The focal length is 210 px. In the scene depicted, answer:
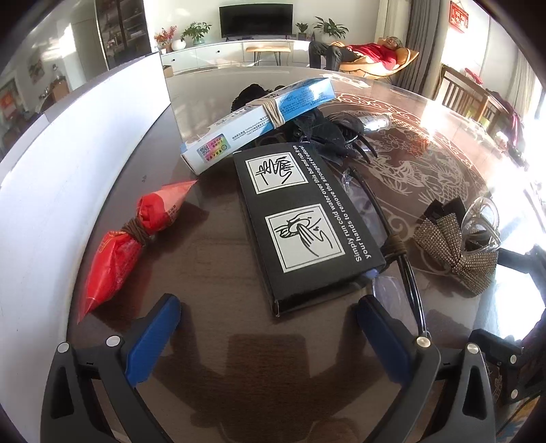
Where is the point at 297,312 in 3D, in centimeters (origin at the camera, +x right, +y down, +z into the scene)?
(1.7, 4.5, 11.8)

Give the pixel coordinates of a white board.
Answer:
(85, 142)

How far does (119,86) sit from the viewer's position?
0.473 feet

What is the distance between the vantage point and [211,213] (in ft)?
0.511

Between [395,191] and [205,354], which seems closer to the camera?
[205,354]

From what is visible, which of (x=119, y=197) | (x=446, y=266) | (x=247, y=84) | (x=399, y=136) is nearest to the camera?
(x=446, y=266)

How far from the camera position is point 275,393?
0.093 meters

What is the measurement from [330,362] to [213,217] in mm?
126

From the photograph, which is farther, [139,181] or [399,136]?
[399,136]

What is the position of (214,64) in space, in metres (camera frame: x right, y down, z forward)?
(-0.694, -2.188, 1.939)

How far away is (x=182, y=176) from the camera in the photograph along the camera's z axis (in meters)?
0.180

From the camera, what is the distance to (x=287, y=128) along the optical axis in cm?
17.4

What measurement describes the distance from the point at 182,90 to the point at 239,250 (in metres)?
0.396

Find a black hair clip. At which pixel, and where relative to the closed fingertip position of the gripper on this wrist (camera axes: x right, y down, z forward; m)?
(321, 129), offset (0.047, -0.131, 0.037)

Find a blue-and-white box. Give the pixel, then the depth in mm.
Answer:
(259, 115), 152 mm

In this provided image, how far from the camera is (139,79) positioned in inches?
6.98

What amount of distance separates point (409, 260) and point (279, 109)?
0.525ft

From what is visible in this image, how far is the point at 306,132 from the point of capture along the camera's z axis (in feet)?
0.540

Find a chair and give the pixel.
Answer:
(461, 91)

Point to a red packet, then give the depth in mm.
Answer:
(130,234), 110 mm

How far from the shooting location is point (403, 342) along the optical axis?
6.4 centimetres

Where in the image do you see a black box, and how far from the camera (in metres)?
[300, 221], 0.110 metres

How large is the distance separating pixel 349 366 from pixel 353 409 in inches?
1.13
